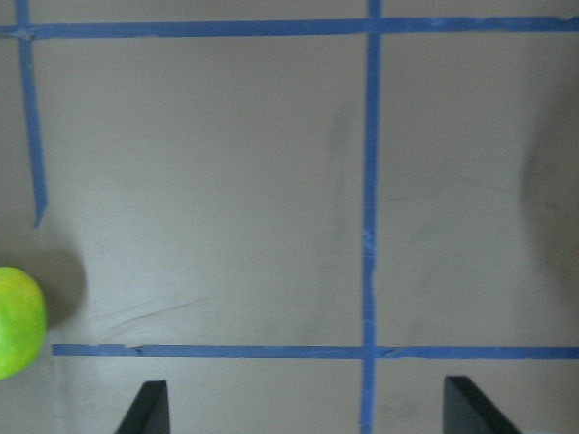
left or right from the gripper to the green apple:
left
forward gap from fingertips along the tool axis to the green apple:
14cm
